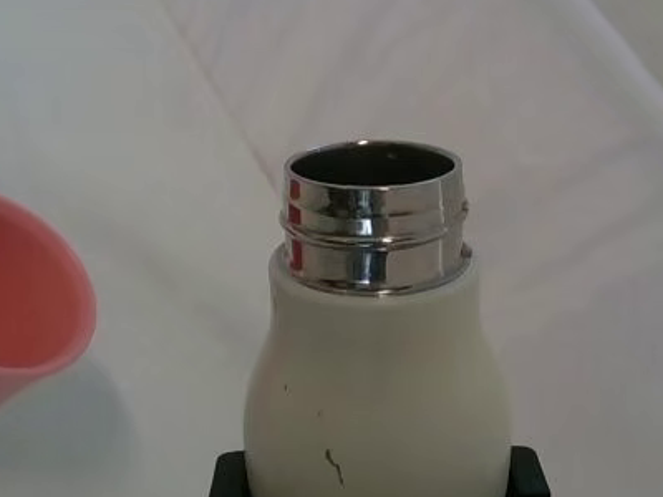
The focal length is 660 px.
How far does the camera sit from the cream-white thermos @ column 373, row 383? Approximately 132 millimetres.
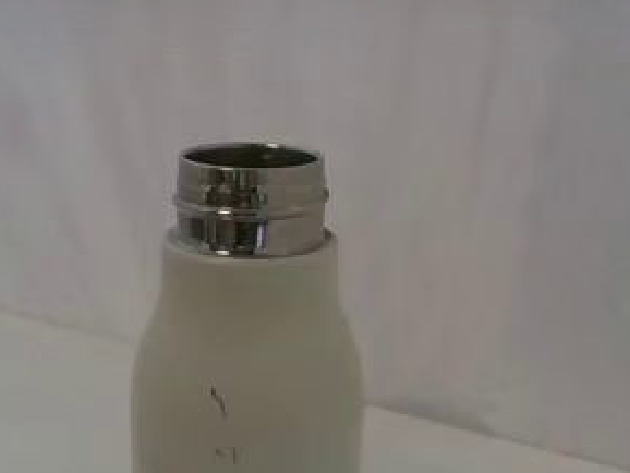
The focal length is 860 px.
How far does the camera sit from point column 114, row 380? Approximately 610 millimetres.
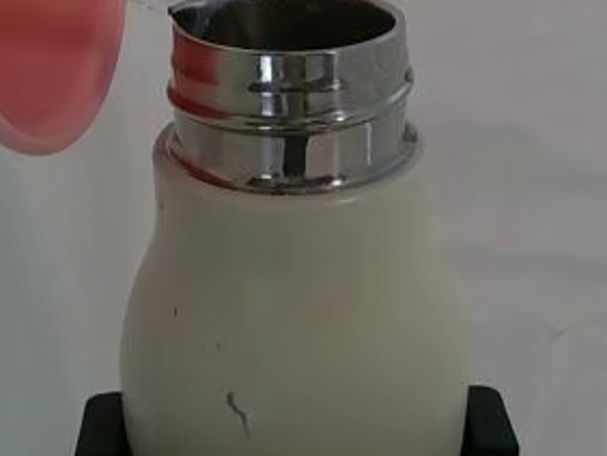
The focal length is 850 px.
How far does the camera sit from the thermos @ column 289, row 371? Approximately 138 millimetres.
